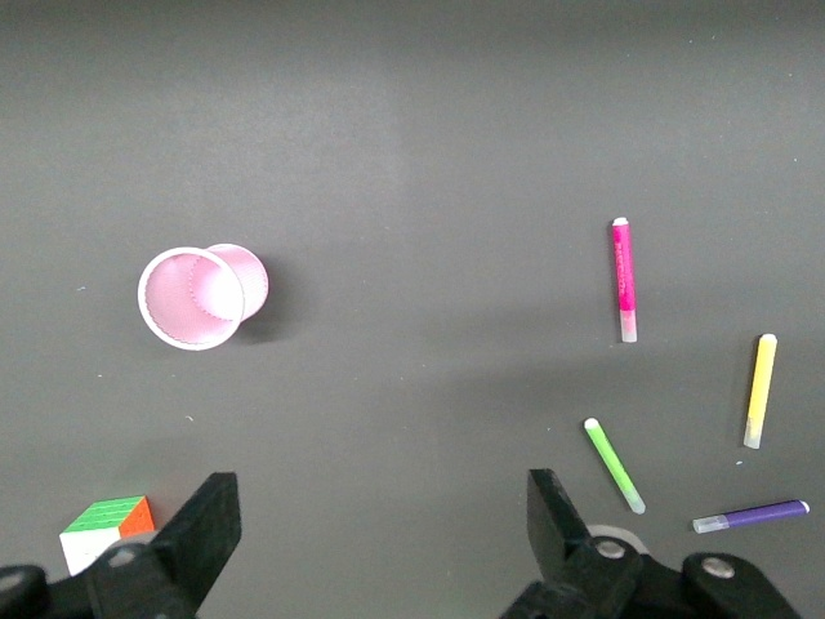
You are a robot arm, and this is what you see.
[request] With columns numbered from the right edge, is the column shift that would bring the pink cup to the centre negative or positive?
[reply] negative
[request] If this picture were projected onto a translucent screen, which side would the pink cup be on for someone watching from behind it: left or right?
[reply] right
